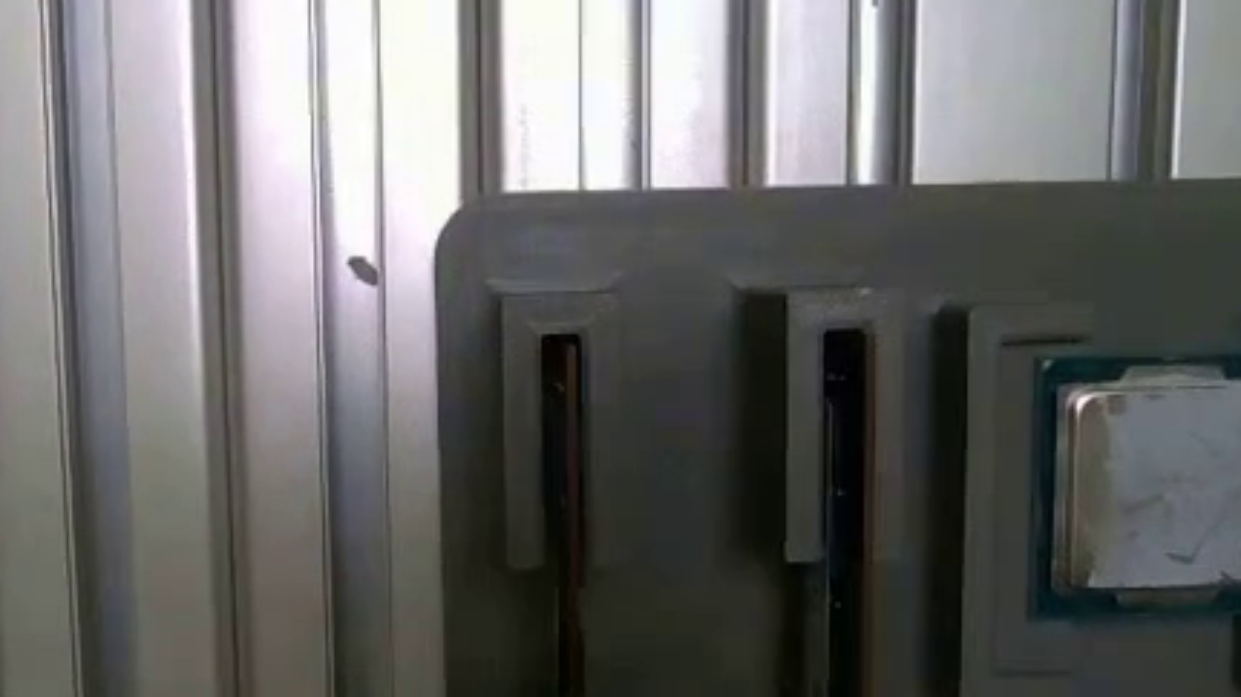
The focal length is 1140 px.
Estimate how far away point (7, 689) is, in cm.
17.8
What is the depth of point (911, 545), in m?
0.17
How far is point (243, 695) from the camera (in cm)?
17.8
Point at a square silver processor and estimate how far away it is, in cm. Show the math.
Position in the image: (1173, 453)
Edges: (1166, 601), (1175, 368)
Apparent size = √((1175 − 1166)² + (601 − 368)²) = 233 px
Physical size ≈ 3.3 cm
Depth = focal length × physical size ÷ apparent size = 1140 × 3.3 ÷ 233 = 16.1 cm
